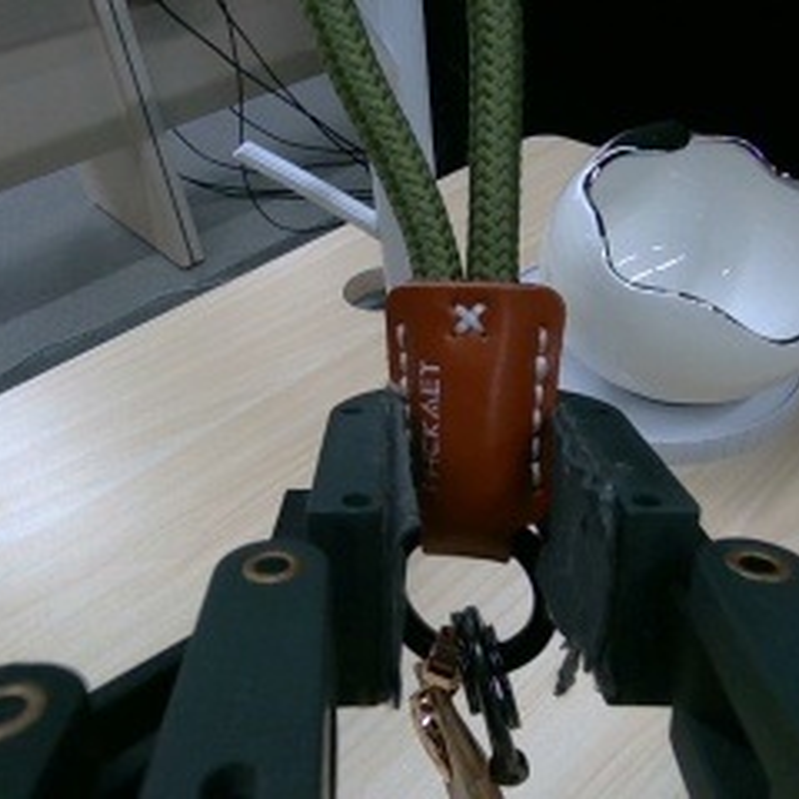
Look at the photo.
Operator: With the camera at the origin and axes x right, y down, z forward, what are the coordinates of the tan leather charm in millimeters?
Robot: 7, -8, 88
